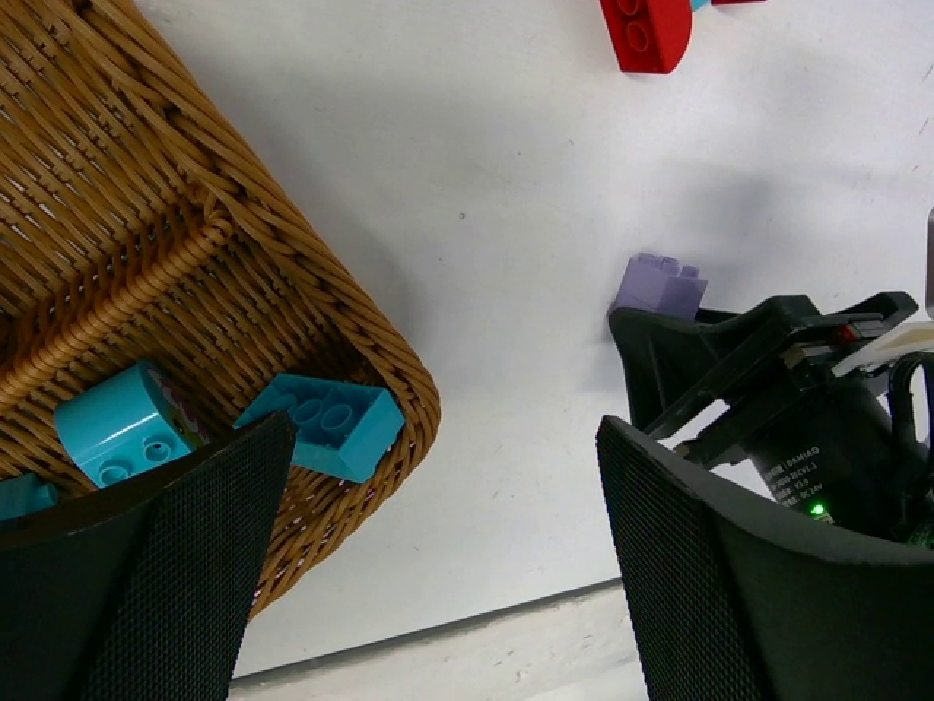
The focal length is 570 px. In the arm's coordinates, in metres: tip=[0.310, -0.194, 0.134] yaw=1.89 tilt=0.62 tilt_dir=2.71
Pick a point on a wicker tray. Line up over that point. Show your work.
Wicker tray: pixel (175, 249)
Going straight down, the gripper lands at: (369, 331)
Error right in the image ≈ -0.057 m
Error up in the image ≈ 0.036 m
Image right, in the arm's axes = (cos(yaw), sin(yaw)) = (cos(1.89), sin(1.89)) = (-0.314, 0.949)
Image up, in the arm's axes = (-sin(yaw), cos(yaw)) = (-0.949, -0.314)
Move = error right × image right + error up × image up = -0.057 × (-0.314, 0.949) + 0.036 × (-0.949, -0.314) = (-0.016, -0.065) m
Target = tip + move = (0.310, -0.194) + (-0.016, -0.065) = (0.294, -0.259) m
Distance to move = √((-0.016)² + (-0.065)²) = 0.067 m
Lined up already (within 0.02 m)? 0.067 ≥ 0.02, so no
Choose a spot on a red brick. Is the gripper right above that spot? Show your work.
Red brick: pixel (650, 29)
Going straight down, the gripper lands at: (369, 331)
Error right in the image ≈ 0.134 m
Error up in the image ≈ 0.101 m
Image right, in the arm's axes = (cos(yaw), sin(yaw)) = (cos(1.89), sin(1.89)) = (-0.314, 0.949)
Image up, in the arm's axes = (-sin(yaw), cos(yaw)) = (-0.949, -0.314)
Move = error right × image right + error up × image up = 0.134 × (-0.314, 0.949) + 0.101 × (-0.949, -0.314) = (-0.138, 0.095) m
Target = tip + move = (0.310, -0.194) + (-0.138, 0.095) = (0.172, -0.099) m
Distance to move = √((-0.138)² + 0.095²) = 0.168 m
Lined up (within 0.02 m)? 0.168 ≥ 0.02, so no
